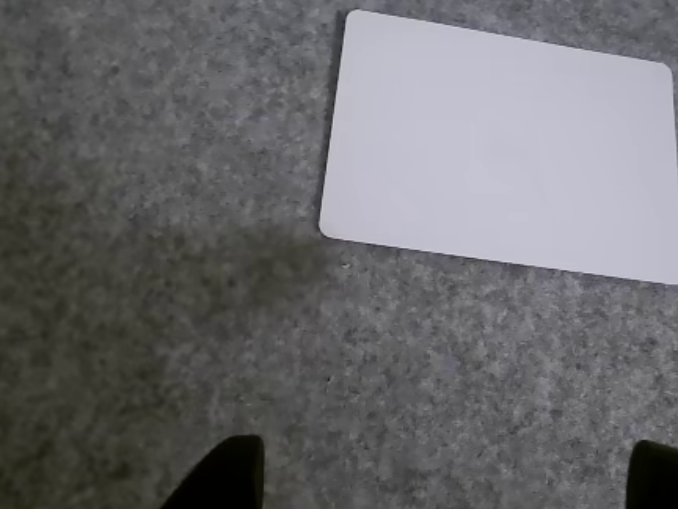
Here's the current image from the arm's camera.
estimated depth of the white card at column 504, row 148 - 0.232 metres
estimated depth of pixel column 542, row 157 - 0.234 metres
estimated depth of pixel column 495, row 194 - 0.226 metres
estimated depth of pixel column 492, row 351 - 0.208 metres
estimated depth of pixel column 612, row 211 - 0.233 metres
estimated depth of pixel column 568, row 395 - 0.208 metres
